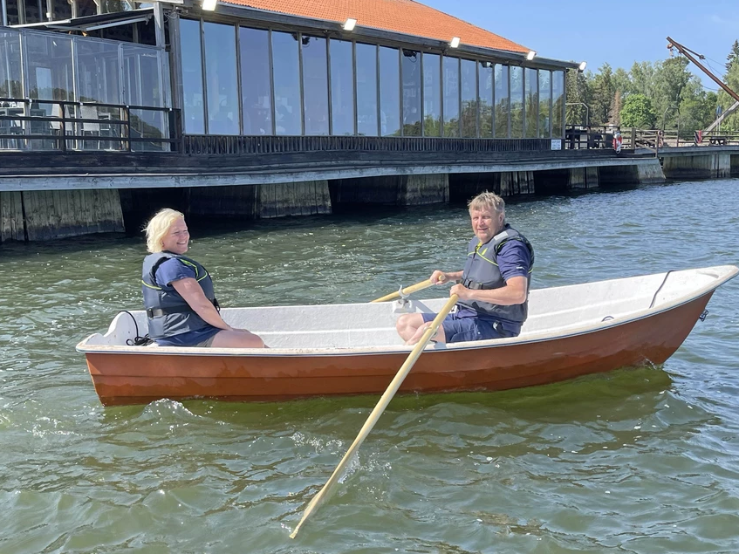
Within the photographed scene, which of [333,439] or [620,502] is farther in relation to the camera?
[333,439]

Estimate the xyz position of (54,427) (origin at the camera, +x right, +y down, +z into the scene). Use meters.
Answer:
(-2.47, 1.19, 6.20)

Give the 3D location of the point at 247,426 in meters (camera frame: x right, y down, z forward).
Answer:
(-0.97, 1.19, 6.30)

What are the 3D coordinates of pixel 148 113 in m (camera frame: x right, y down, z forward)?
(-4.52, -3.34, 16.15)

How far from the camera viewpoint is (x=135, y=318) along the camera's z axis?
23.0 feet

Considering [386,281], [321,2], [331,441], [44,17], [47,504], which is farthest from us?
[321,2]

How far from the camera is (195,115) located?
17.7 metres

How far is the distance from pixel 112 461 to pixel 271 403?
1.46 meters

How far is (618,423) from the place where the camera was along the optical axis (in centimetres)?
634

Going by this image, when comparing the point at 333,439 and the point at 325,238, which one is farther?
the point at 325,238

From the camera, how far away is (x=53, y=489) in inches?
204

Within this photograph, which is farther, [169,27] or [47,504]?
[169,27]

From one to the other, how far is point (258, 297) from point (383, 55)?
45.1 feet

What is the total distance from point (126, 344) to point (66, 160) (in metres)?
8.35

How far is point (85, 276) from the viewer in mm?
12082

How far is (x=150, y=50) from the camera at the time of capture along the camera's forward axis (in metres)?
16.5

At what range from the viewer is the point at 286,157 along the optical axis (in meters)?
18.4

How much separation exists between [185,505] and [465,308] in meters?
2.96

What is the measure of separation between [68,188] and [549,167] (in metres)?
17.9

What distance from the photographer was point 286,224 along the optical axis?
1830 centimetres

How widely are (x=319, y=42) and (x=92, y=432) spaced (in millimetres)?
16249

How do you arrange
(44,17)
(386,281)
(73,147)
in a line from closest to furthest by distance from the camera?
(386,281), (73,147), (44,17)

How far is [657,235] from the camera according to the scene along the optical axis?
1776 cm
